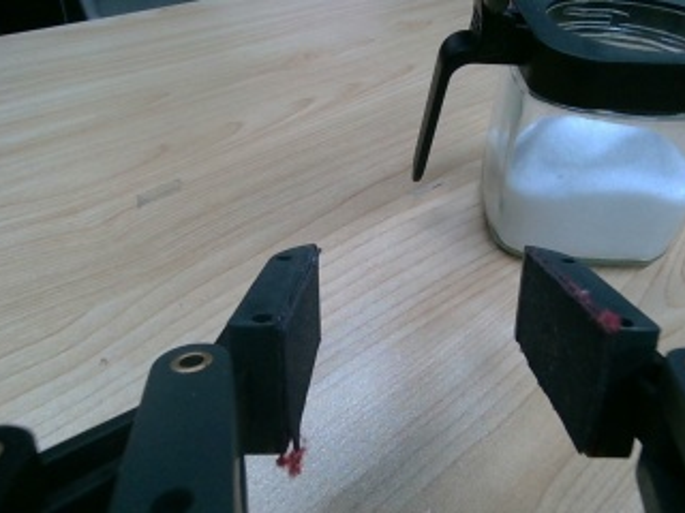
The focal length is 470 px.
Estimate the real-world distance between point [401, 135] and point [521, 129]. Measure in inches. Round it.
4 inches

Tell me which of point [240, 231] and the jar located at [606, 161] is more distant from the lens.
point [240, 231]

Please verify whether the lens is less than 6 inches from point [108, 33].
nope

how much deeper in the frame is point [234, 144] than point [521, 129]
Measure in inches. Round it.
4 inches

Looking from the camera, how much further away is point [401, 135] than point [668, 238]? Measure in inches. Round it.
4 inches

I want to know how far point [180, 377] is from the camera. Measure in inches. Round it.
3 inches

